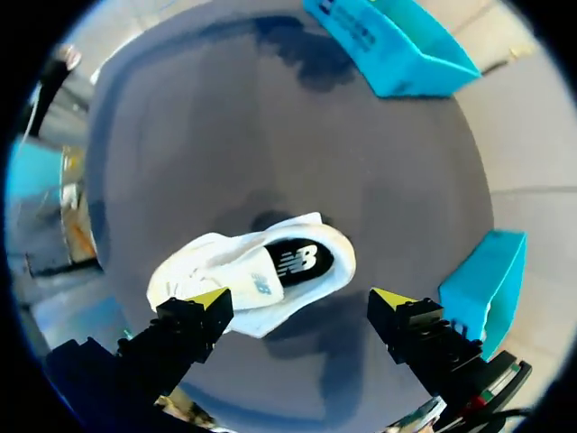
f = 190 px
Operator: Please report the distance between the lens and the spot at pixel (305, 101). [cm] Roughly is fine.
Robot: 27
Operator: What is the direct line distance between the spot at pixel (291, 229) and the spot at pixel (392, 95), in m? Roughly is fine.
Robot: 0.33
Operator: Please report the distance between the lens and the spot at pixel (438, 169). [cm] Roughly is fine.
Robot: 31
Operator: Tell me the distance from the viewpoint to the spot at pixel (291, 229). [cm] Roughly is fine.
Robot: 18
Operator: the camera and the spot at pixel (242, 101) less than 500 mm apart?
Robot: yes
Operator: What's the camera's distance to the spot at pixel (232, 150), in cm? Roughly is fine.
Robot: 25
